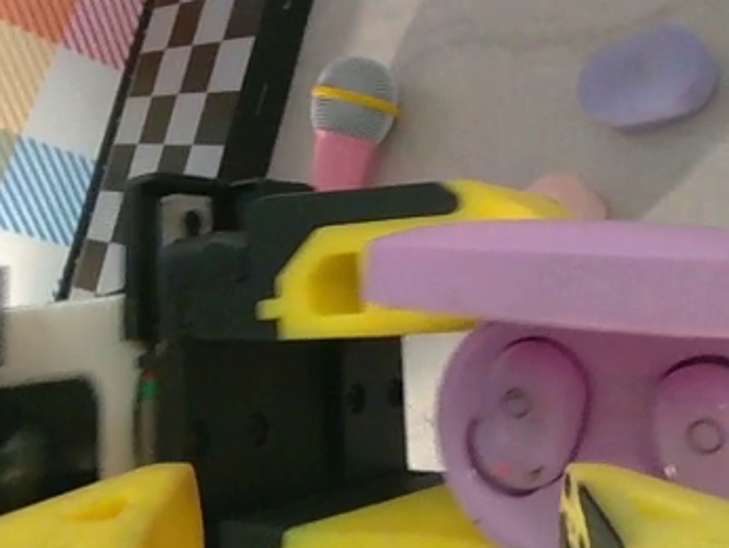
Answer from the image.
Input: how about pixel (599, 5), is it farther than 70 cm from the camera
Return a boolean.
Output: False
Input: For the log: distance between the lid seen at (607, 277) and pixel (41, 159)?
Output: Roughly 74.1 cm.
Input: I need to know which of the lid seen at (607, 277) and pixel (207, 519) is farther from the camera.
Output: That's pixel (207, 519).
